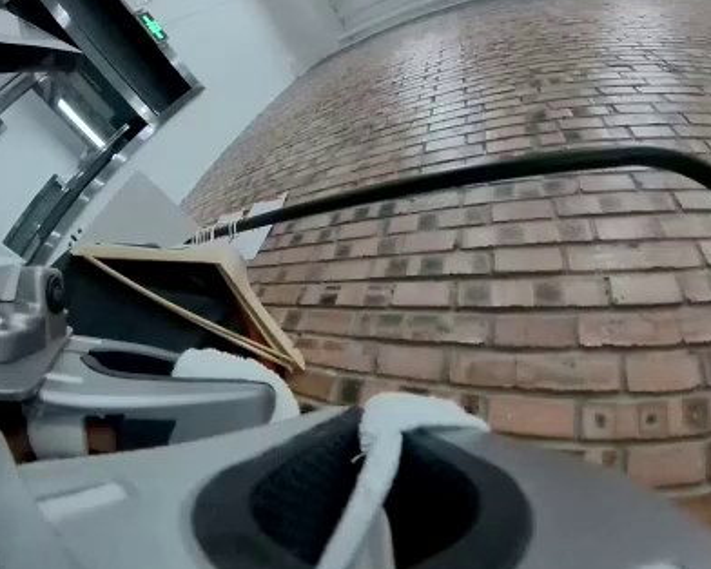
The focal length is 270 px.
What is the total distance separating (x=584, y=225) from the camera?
381 millimetres

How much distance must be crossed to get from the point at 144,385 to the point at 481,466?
114 mm

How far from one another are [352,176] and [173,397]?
0.82 meters

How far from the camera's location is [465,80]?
2.904 ft

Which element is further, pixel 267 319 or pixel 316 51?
pixel 316 51

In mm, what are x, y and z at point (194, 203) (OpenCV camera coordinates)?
(-1058, -519, 1627)

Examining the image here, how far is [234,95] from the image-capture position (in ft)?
7.25

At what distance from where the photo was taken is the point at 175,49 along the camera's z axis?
168.4 cm

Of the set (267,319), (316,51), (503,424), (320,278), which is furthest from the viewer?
(316,51)

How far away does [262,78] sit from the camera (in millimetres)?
2422

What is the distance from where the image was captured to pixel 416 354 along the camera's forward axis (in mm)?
422

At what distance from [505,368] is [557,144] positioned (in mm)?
548

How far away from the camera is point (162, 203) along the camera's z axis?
1.03 meters

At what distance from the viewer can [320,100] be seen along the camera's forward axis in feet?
5.27

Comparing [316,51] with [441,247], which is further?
[316,51]

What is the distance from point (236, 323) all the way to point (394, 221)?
39.9cm

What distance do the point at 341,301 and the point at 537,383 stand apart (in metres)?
0.38

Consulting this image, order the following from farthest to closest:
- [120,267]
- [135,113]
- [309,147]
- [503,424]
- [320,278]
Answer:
[135,113]
[309,147]
[320,278]
[120,267]
[503,424]

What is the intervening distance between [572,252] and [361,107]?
1172mm

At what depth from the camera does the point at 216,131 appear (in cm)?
210.9

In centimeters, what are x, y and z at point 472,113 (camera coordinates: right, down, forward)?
(36.4, -53.9, 72.6)

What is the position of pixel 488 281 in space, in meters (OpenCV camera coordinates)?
(0.221, -0.003, 0.424)

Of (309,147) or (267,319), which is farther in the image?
(309,147)
